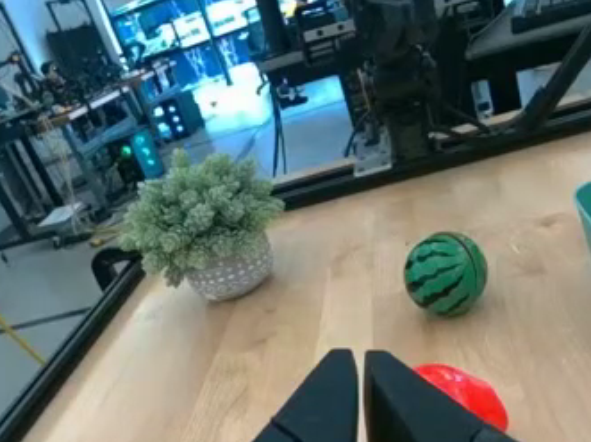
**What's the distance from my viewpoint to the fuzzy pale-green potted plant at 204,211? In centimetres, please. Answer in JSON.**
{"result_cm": 51.6}

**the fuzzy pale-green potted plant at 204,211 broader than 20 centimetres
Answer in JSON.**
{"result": false}

